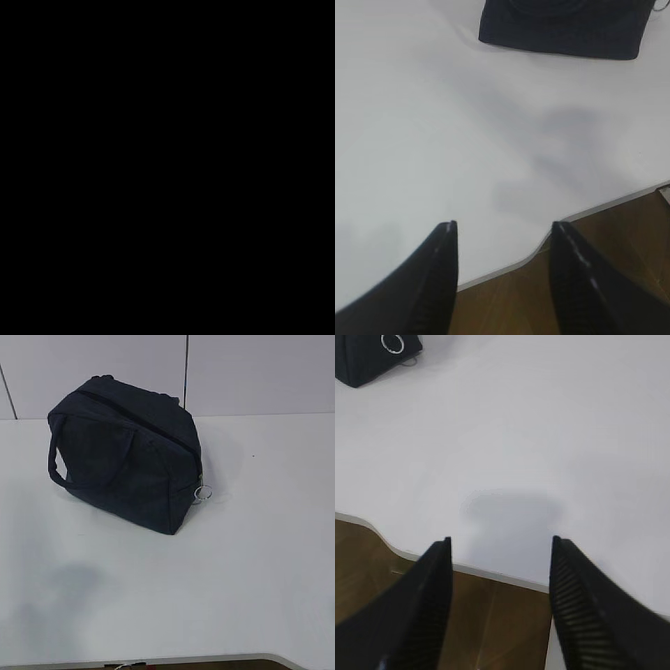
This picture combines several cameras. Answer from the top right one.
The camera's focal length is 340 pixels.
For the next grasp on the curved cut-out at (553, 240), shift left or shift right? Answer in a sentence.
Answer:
The side of the gripper that the curved cut-out at (553, 240) is on is the right.
